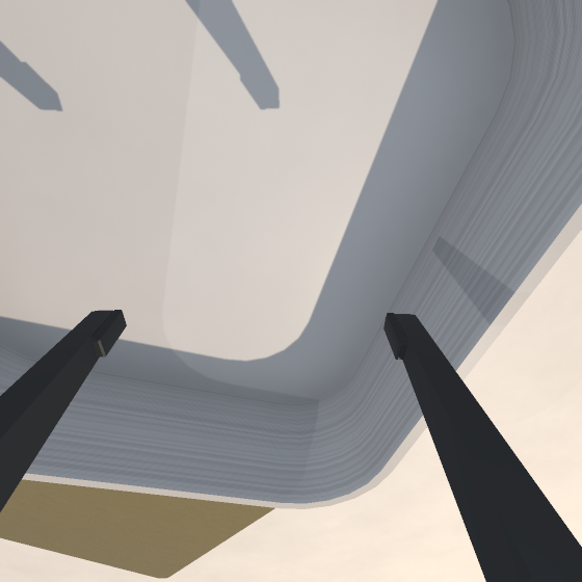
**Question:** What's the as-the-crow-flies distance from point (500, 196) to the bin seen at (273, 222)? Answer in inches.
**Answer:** 4.1

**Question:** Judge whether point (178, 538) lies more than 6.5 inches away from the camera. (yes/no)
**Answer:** Yes.

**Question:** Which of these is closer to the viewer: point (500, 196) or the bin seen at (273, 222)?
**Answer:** point (500, 196)

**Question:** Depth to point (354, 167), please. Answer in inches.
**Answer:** 6.5

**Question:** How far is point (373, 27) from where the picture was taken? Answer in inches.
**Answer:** 5.3

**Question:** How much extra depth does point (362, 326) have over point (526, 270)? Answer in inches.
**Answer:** 3.9

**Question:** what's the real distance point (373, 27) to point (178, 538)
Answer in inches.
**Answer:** 18.5

